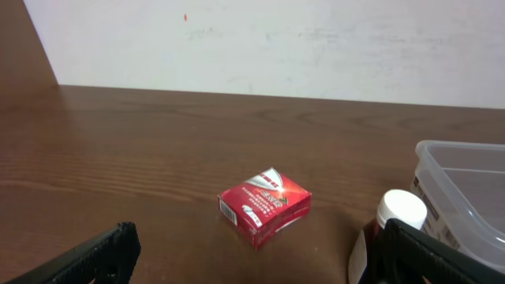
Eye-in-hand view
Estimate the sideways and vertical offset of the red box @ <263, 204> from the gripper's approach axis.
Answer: 0.4 inches right, 4.4 inches down.
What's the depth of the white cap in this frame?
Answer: 7.2 inches.
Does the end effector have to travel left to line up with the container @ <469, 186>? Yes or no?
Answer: No.
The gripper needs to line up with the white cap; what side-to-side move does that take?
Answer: 4.2 inches right.
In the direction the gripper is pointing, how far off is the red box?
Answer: 5.9 inches.
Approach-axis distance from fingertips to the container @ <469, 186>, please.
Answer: 7.7 inches.
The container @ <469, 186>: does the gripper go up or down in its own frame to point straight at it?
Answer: Down.
